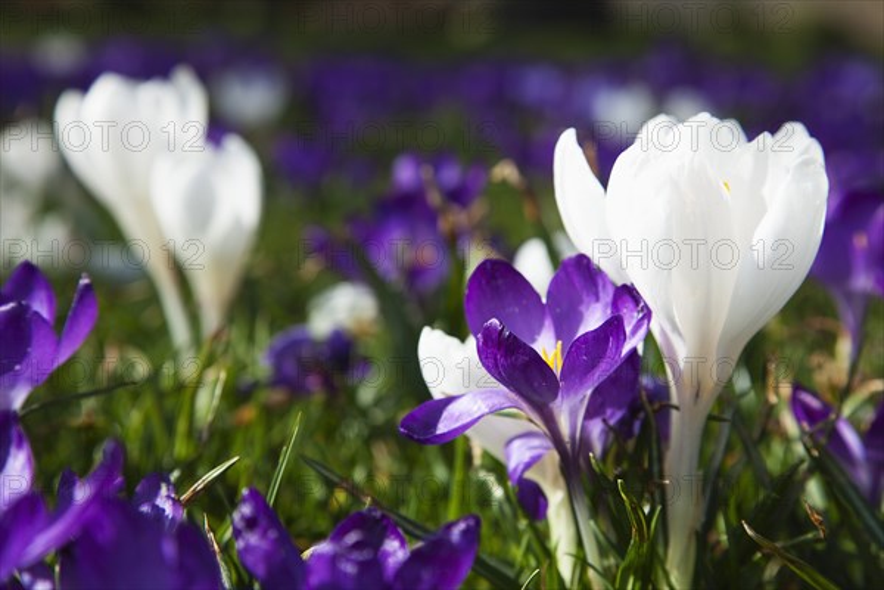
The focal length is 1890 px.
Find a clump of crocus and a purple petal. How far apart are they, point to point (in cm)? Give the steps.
Clump of crocus: at (700, 255), depth ~ 43.4 cm
Purple petal: at (77, 506), depth ~ 35.7 cm
Offset across the image ~ 13.7 cm
Depth offset = 43.4 - 35.7 = 7.7 cm
Total distance = sqrt(offset across the image**2 + depth offset**2) = sqrt(13.7**2 + 7.7**2) = 15.7 cm
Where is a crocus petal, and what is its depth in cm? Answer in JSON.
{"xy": [781, 233], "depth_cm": 43.0}
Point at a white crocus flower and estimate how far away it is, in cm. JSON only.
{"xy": [128, 160], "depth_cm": 65.0}
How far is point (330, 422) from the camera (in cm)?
68.3
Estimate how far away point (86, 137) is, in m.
0.66
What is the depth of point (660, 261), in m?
0.43
